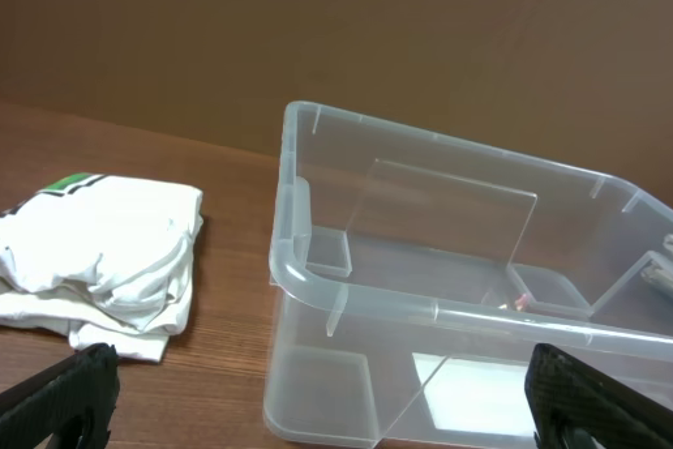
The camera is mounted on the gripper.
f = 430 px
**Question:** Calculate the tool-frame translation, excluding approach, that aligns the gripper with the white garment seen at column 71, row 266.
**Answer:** Move 16.7 cm to the left and 8.0 cm down.

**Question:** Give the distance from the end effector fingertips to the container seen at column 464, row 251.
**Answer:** Around 44.1 cm, I'd say.

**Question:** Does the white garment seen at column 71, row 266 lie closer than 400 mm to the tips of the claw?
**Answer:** yes

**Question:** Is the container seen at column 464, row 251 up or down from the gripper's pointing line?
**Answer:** In the tool frame, the vertical direction toward the container seen at column 464, row 251 is down.

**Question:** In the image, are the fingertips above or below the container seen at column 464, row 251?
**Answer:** In the image, the fingertips are below the container seen at column 464, row 251.

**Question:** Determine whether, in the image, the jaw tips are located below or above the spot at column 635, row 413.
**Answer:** The jaw tips appear above the spot at column 635, row 413 in the image.

